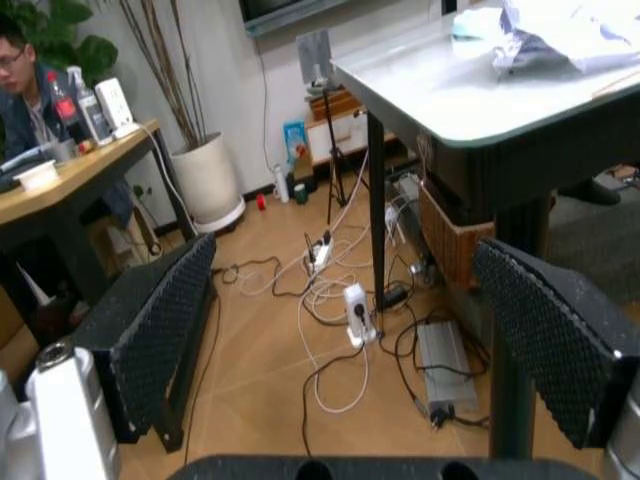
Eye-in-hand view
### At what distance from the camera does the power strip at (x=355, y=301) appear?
118.3 cm

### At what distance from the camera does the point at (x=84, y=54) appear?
207.6 cm

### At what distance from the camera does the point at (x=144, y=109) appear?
245.3 cm

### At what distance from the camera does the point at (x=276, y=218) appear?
232.7 cm

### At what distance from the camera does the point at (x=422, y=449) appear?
90.2 cm

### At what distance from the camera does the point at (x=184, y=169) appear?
216.3 cm

